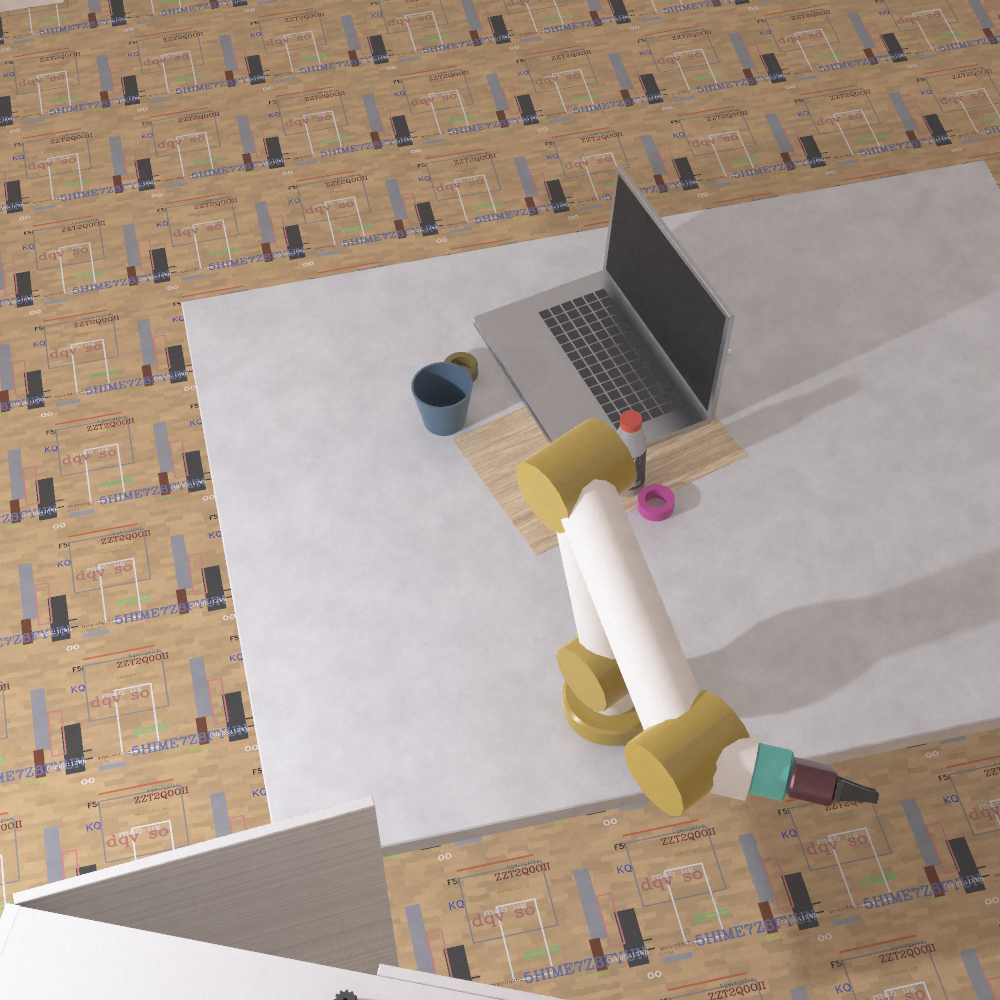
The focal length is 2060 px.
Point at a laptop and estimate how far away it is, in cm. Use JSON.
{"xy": [619, 334], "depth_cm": 308.9}
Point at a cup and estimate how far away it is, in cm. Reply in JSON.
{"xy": [442, 397], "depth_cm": 301.9}
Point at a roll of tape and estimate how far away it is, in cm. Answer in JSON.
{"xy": [653, 511], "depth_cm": 287.3}
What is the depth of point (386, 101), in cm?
438.3
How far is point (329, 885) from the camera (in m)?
2.485
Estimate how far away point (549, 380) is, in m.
3.037
